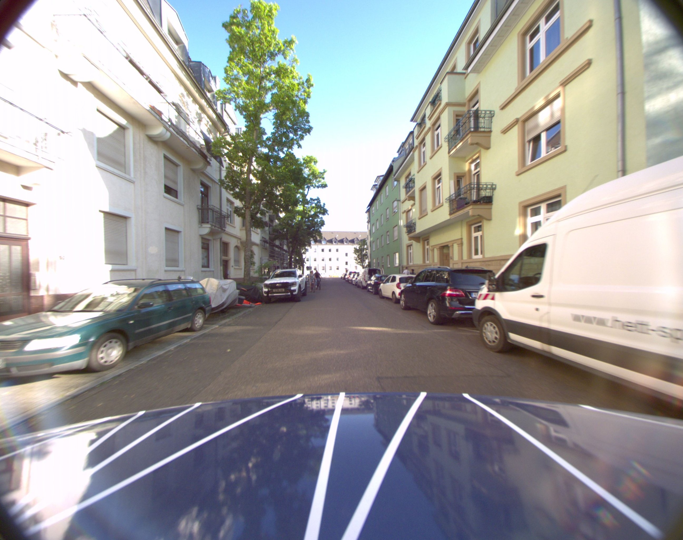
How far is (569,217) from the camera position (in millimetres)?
3237

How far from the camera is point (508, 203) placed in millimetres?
9993

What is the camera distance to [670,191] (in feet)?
7.44

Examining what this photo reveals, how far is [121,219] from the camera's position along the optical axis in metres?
8.81

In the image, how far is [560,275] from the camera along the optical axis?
328cm

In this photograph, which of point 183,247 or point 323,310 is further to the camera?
point 183,247

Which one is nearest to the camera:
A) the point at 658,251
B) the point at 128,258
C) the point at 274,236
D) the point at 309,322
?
the point at 658,251

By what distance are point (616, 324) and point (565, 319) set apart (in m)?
0.58

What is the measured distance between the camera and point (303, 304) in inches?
503

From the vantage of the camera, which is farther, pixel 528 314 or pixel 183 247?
pixel 183 247

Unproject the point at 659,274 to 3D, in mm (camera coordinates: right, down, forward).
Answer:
(2998, 16, 2270)

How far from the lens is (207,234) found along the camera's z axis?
13840 millimetres

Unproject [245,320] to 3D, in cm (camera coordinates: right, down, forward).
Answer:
(-365, 180, 900)

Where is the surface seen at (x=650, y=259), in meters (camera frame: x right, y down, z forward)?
(3.00, -0.13, 2.34)

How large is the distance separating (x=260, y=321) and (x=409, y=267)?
16708 millimetres

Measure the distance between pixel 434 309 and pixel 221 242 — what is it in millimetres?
14892

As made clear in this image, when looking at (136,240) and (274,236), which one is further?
(274,236)

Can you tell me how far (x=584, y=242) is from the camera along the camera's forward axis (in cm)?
298

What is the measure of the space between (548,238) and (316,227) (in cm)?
2618

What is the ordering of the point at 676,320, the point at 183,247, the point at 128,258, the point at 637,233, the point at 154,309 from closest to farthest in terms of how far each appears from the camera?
the point at 676,320 < the point at 637,233 < the point at 154,309 < the point at 128,258 < the point at 183,247

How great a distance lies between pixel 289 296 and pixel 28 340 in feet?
29.7

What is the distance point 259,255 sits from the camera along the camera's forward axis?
25647 millimetres

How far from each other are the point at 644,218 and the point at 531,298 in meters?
1.58
